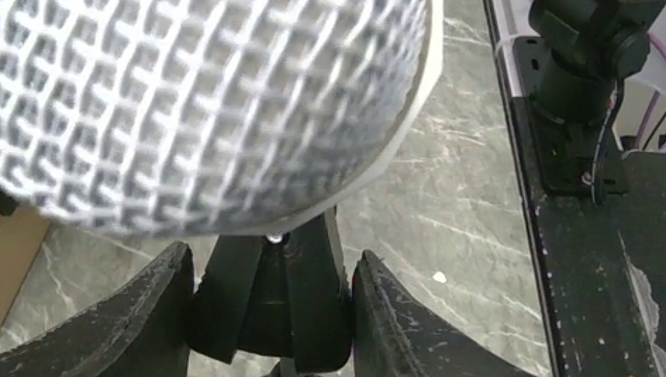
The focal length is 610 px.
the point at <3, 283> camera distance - 425mm.
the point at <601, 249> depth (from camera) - 485mm.
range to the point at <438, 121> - 573mm.
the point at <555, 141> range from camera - 542mm.
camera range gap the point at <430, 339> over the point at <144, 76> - 21mm.
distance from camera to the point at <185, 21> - 69mm.
